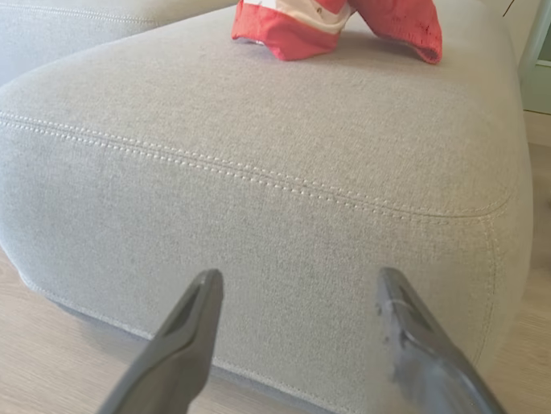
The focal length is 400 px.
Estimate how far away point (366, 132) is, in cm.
30.7
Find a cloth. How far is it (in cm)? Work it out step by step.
Location: (298, 6)
Edge pixels: (237, 5), (435, 9)
Size in pixels = sqrt((435 - 237)^2 + (9 - 5)^2) = 198 px
Actual size: about 20.3 cm
Distance from the camera = focal length * actual size / size in pixels = 400 * 20.3 / 198 = 41.0 cm
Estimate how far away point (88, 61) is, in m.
0.413
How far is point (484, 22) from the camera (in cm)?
73.4
